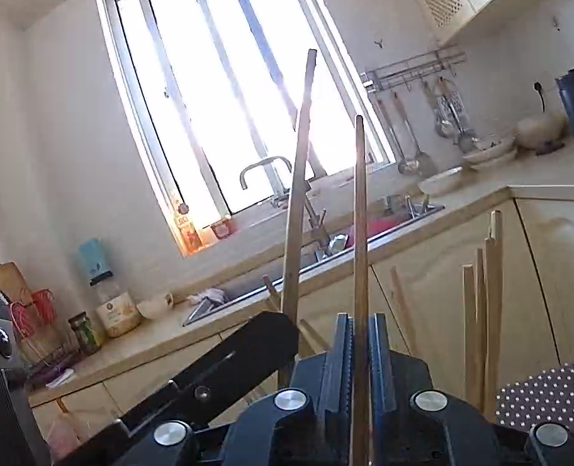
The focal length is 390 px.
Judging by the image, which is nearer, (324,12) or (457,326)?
(457,326)

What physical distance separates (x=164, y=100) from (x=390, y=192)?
1.03 meters

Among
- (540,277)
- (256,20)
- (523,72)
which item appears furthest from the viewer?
(256,20)

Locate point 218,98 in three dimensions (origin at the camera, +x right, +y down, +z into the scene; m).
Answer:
(-0.306, -0.561, 1.561)

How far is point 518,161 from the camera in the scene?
117.0 centimetres

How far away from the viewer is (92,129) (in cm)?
145.2

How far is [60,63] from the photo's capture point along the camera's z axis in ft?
4.67

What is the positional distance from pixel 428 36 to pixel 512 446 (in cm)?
166.0

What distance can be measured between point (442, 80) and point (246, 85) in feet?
2.67

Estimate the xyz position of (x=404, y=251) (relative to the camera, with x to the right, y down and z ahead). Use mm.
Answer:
(286, 47, 919)

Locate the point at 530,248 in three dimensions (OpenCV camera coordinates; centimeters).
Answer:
(65.7, 4.4, 90.5)

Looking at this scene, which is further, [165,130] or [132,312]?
[165,130]

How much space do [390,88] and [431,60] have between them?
221 millimetres

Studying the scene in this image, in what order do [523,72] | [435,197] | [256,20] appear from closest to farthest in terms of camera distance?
[435,197]
[523,72]
[256,20]

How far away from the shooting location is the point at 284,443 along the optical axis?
0.07 m

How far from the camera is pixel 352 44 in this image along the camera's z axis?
141.5 centimetres

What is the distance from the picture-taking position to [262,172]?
1.56 meters

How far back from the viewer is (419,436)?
0.07 meters

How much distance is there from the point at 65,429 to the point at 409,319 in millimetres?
1109

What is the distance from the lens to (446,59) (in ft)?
4.53

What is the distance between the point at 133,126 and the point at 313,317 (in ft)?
3.58

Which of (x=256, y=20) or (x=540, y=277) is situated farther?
(x=256, y=20)

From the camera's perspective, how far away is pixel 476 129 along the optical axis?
140.3 cm
